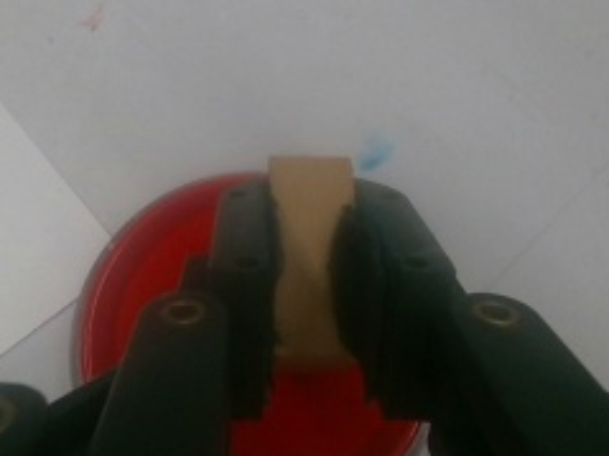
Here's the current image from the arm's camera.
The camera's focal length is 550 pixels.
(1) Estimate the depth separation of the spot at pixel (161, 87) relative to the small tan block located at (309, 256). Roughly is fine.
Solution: 6 cm more distance.
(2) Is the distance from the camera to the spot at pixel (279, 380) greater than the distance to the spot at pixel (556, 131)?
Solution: Nope.
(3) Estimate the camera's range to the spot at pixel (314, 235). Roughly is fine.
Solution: Roughly 10 cm from the viewpoint.
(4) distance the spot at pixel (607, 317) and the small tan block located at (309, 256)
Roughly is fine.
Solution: My estimate is 9 cm.
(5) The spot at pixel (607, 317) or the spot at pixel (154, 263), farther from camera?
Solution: I'd go with the spot at pixel (607, 317).
